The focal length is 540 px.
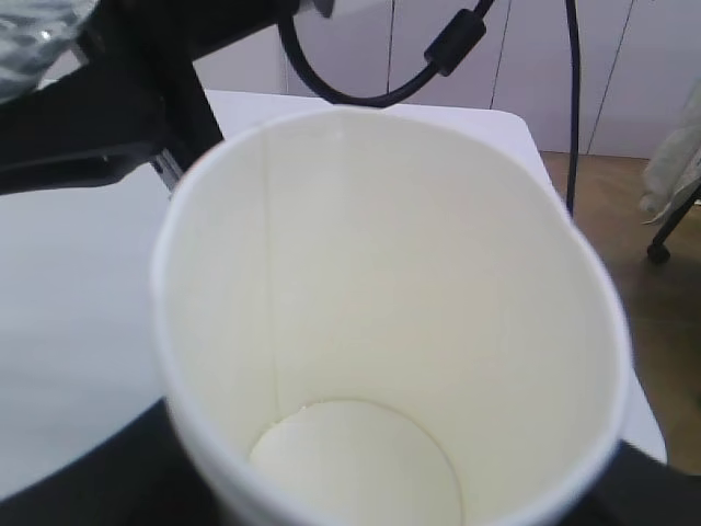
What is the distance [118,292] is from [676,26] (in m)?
1.963

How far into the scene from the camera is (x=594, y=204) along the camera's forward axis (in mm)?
1771

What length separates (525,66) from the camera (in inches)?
70.96

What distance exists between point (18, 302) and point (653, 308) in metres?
1.443

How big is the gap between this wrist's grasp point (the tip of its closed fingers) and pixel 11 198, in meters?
0.340

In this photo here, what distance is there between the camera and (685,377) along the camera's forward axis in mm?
1197

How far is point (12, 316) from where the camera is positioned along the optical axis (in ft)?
0.891

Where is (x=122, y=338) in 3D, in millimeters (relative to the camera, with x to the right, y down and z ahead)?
(-110, 45, 261)

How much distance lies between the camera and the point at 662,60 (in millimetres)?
1774

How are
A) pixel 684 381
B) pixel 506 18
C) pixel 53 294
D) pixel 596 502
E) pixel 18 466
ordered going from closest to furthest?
pixel 596 502, pixel 18 466, pixel 53 294, pixel 684 381, pixel 506 18

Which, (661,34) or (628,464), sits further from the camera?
(661,34)

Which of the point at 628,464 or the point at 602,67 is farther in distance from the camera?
the point at 602,67

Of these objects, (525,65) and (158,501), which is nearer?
(158,501)

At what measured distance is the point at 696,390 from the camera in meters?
1.167

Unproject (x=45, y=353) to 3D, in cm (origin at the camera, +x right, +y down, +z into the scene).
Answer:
(-14.1, 5.0, 25.2)

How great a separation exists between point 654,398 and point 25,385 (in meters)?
1.233

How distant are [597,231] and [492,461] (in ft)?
5.588

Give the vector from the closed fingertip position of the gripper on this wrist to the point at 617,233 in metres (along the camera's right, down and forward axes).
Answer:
(0.802, -0.066, 1.518)

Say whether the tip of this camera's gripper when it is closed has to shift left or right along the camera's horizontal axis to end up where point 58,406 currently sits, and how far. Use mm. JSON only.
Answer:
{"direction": "left", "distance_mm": 125}

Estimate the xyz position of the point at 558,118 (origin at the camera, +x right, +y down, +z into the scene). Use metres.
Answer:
(0.726, -0.442, 1.897)

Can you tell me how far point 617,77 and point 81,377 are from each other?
1.974 m

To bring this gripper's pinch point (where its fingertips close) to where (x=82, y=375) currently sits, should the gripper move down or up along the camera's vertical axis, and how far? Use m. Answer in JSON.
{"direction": "down", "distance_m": 0.026}

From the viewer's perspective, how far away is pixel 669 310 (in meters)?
1.365

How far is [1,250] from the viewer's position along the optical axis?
31.6 cm

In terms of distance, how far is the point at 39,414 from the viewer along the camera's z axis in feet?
0.735

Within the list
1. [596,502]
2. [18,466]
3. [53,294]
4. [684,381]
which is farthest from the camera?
[684,381]

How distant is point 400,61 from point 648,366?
1.233m
